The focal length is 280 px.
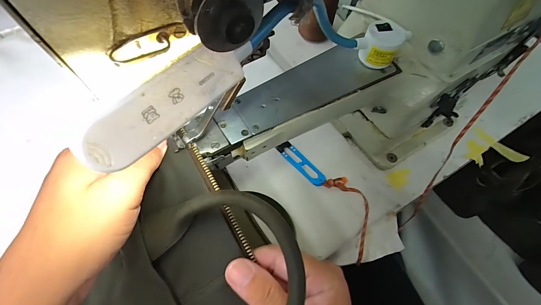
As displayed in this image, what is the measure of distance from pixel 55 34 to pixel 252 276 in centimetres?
16.4

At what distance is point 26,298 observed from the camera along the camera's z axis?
136mm

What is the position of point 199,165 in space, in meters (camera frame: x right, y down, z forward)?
(-0.057, 0.010, 0.222)

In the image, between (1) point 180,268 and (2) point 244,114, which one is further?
(2) point 244,114

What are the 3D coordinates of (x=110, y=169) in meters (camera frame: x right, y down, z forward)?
(-0.060, 0.007, 0.105)

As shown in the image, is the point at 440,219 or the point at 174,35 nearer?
the point at 174,35

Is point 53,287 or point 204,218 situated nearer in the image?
point 53,287

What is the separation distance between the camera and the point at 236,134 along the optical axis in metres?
0.242

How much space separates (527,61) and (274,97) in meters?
0.553

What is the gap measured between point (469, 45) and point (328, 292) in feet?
0.805

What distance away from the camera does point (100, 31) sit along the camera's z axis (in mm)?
98

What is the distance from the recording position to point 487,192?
1.507 feet

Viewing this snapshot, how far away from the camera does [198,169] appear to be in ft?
0.723

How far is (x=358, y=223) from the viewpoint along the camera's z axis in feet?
1.129

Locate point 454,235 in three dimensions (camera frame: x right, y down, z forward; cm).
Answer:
(36.8, 16.6, 55.4)

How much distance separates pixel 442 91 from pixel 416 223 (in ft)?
1.418

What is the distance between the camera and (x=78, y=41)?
97 mm

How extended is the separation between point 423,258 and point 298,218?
47.4 centimetres

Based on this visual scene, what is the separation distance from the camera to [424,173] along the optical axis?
1.360ft

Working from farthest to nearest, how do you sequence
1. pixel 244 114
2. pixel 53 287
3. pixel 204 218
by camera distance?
1. pixel 244 114
2. pixel 204 218
3. pixel 53 287

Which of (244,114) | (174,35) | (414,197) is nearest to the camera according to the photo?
(174,35)

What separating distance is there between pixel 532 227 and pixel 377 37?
0.467 m

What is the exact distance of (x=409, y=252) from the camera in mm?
682
